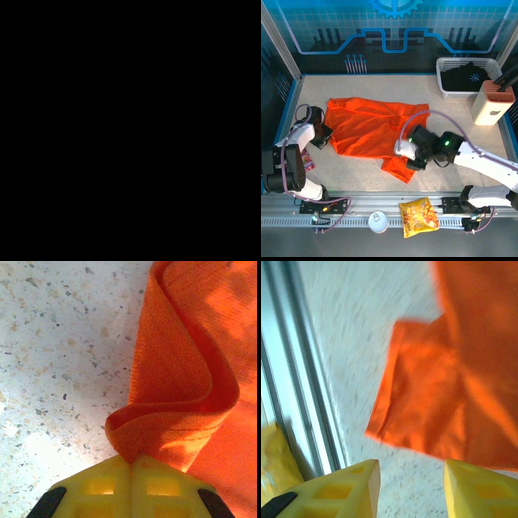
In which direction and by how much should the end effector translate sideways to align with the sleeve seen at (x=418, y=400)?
Around 1.0 cm right.
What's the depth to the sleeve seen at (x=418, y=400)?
24.6 cm.
